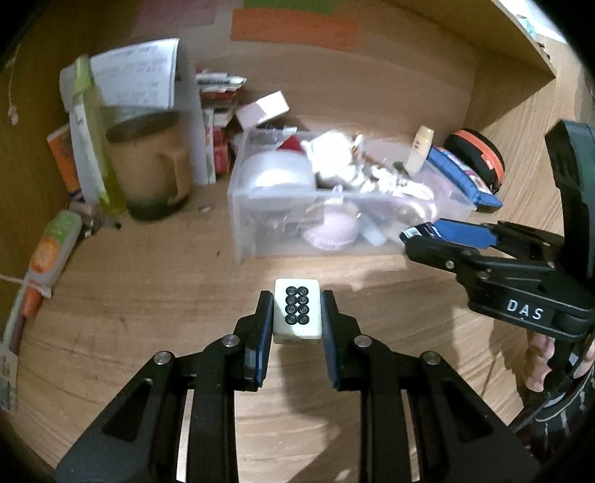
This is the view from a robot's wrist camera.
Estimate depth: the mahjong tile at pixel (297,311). About 11.2 centimetres.
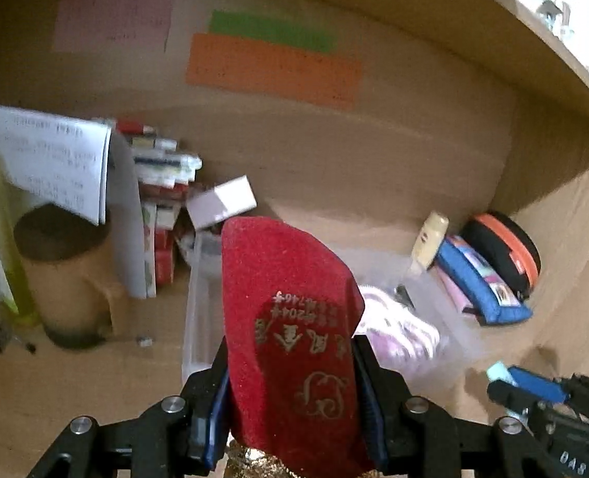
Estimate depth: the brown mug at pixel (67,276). About 19.0 centimetres.
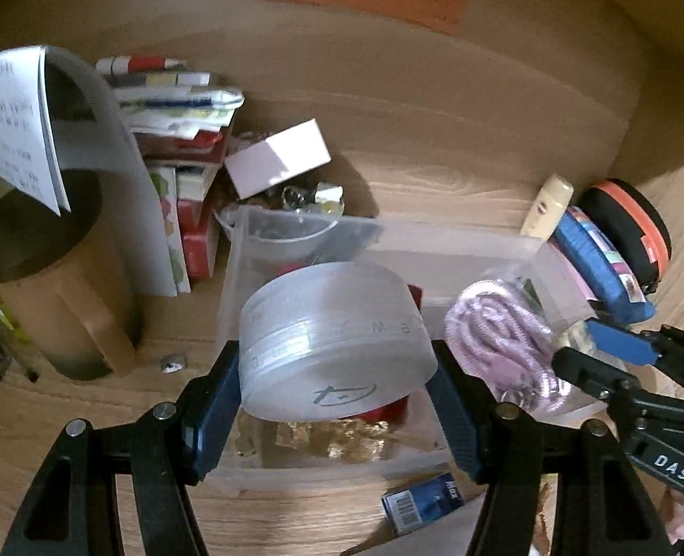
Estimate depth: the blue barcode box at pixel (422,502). About 15.3 centimetres.
